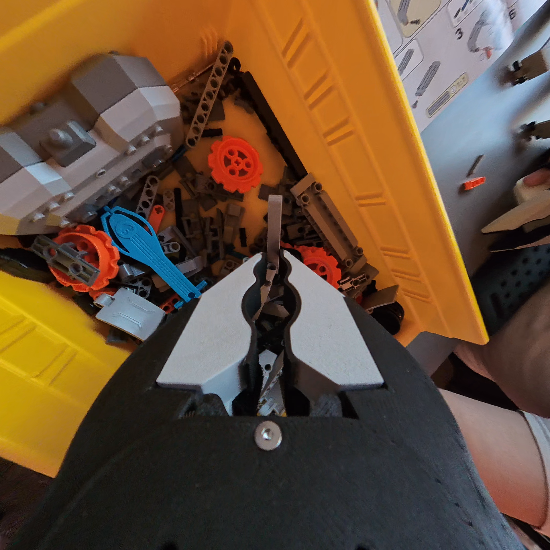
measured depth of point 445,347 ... 32.6 centimetres.
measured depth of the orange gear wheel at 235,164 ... 16.8 centimetres.
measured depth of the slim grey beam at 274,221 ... 13.6 centimetres.
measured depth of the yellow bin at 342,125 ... 13.0 centimetres.
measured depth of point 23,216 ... 9.9 centimetres.
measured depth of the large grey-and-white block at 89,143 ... 10.0 centimetres.
